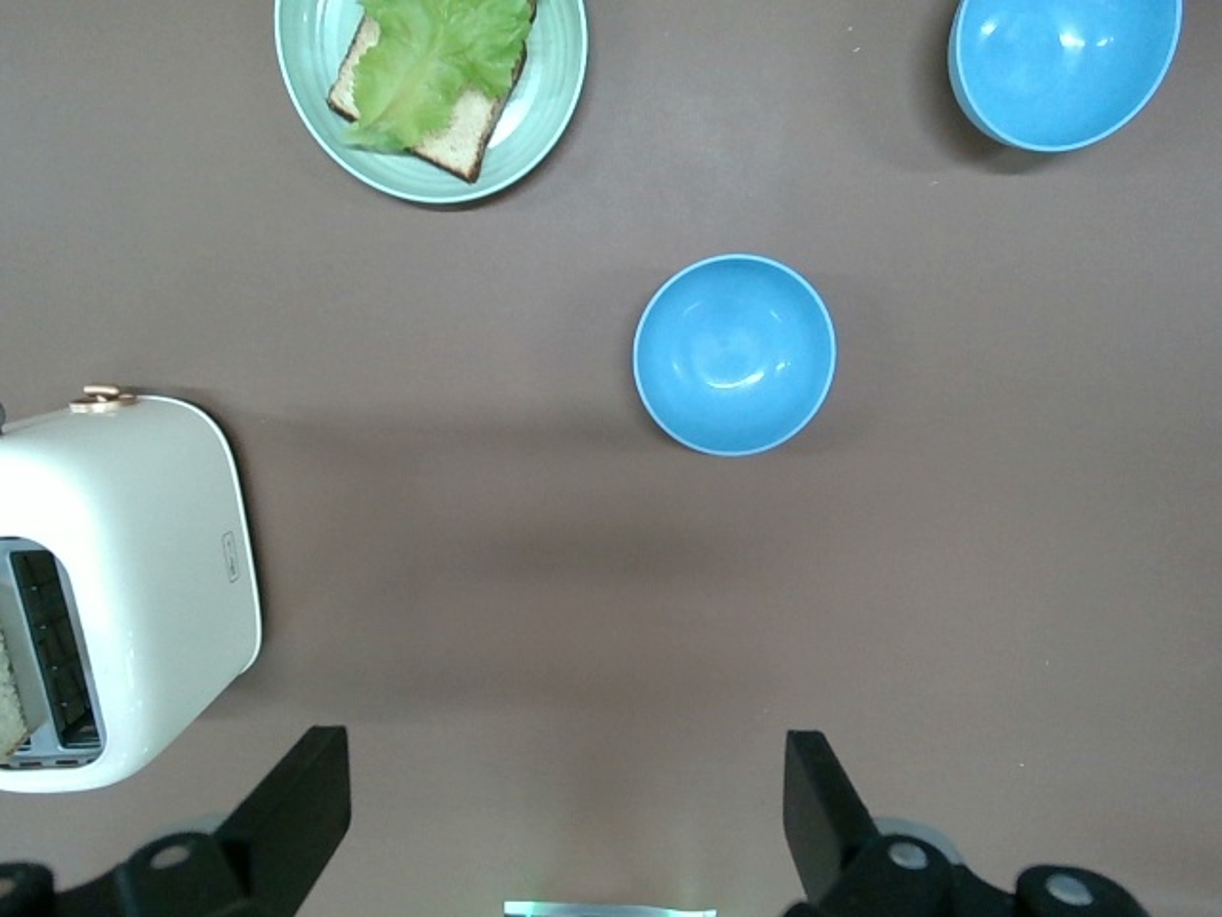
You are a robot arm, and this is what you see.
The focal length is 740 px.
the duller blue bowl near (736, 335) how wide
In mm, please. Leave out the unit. 133
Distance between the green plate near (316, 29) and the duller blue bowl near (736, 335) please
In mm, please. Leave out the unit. 343
